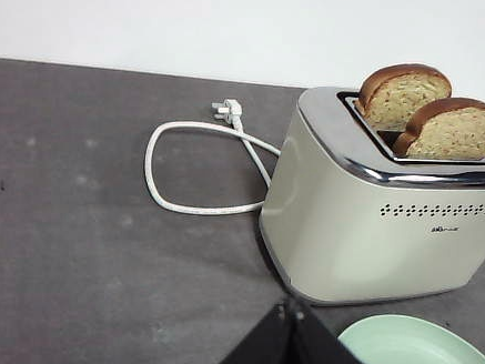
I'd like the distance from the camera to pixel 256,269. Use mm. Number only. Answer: 534
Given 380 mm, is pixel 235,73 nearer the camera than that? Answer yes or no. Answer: No.
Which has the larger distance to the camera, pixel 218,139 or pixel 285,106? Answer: pixel 285,106
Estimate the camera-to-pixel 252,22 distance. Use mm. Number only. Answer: 829
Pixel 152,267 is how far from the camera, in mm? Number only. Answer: 506
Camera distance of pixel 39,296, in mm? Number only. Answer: 453
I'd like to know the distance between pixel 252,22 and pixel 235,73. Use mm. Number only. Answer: 91
